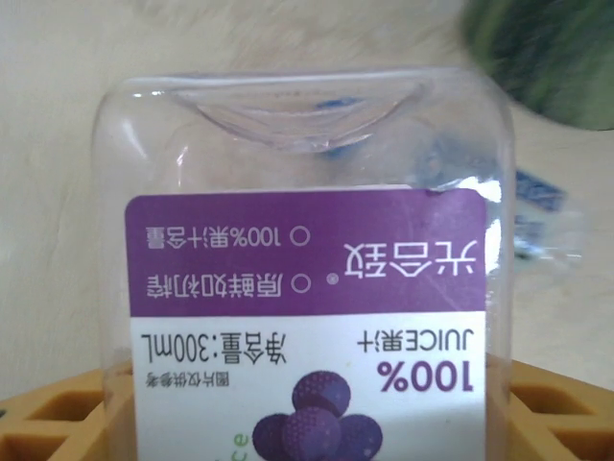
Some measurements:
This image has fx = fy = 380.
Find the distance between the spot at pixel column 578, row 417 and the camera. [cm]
Roughly 5.8 cm from the viewpoint.
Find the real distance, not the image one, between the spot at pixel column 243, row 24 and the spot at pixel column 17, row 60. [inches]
~6.8 in
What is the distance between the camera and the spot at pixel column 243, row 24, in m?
Around 0.309 m.
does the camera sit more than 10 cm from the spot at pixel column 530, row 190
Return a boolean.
True
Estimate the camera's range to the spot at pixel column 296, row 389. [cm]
Roughly 5.3 cm from the viewpoint.
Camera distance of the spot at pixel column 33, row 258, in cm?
Maybe 21.9 cm.
